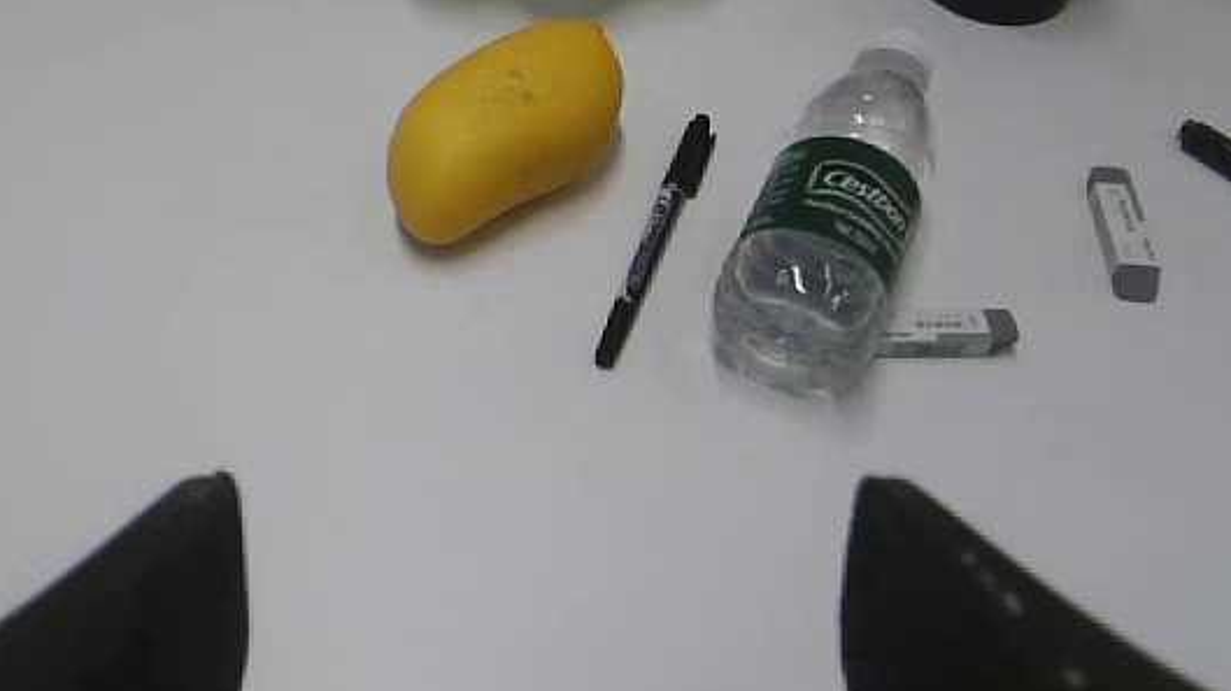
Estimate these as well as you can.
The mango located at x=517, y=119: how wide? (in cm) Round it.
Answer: about 6 centimeters
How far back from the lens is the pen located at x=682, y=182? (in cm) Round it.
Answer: about 48 centimeters
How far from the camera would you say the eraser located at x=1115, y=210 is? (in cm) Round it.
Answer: about 47 centimeters
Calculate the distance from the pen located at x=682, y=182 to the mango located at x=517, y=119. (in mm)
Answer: about 82 millimeters
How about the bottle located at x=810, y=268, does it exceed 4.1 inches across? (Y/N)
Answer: N
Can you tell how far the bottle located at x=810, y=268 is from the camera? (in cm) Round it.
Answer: about 39 centimeters
